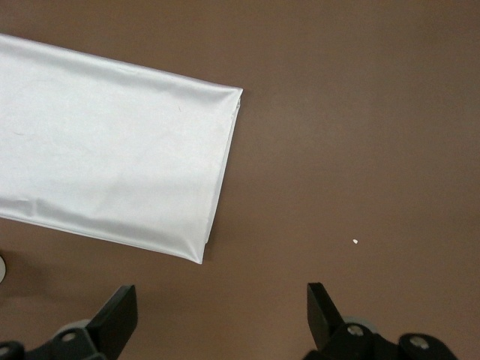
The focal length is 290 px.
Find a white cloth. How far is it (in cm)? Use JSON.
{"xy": [114, 146], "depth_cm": 56.8}
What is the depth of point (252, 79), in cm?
55.9
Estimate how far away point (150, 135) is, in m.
0.566
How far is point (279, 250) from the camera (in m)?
0.590
